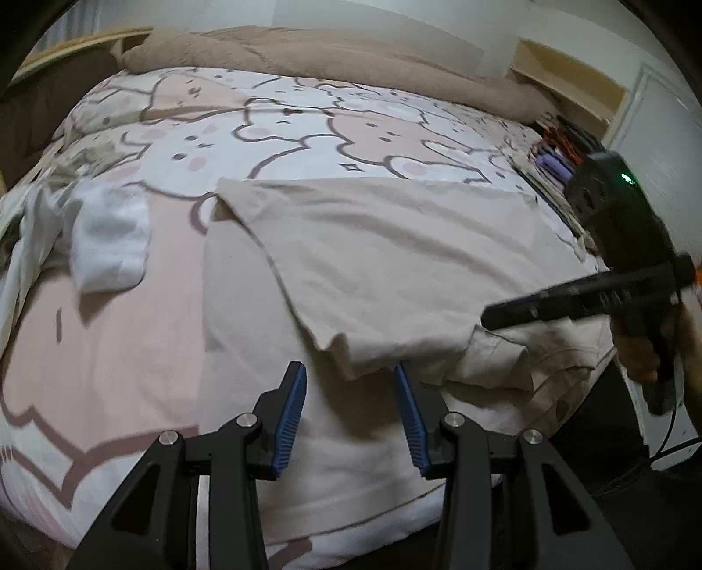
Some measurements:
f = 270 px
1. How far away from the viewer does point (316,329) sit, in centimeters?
Maybe 17 cm.
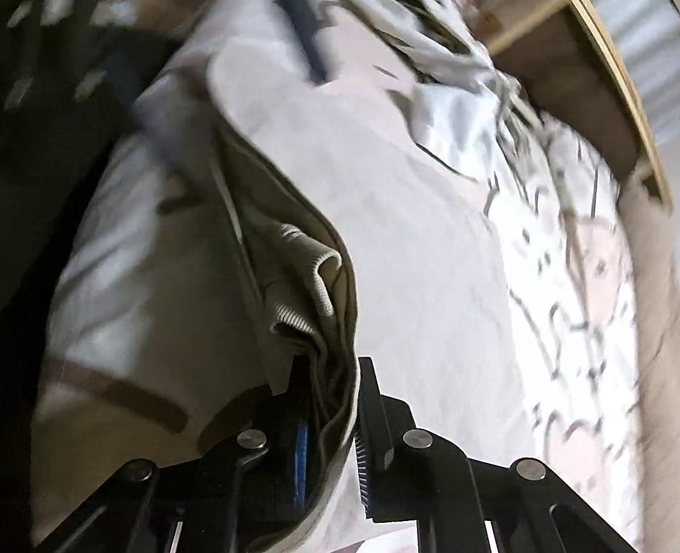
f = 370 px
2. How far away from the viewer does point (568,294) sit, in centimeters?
Maybe 56 cm.
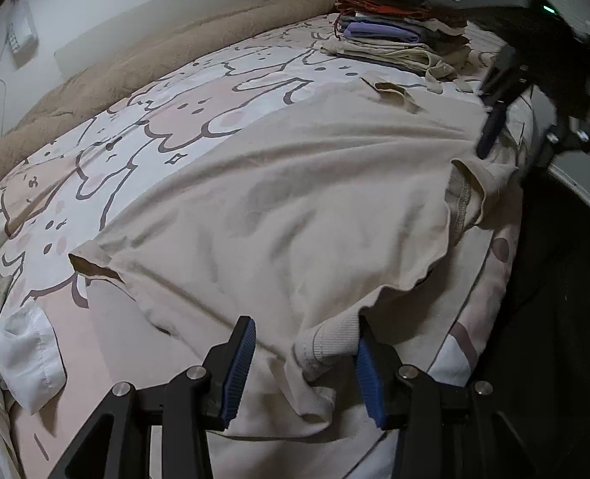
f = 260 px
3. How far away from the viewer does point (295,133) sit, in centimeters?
Maybe 28 cm.
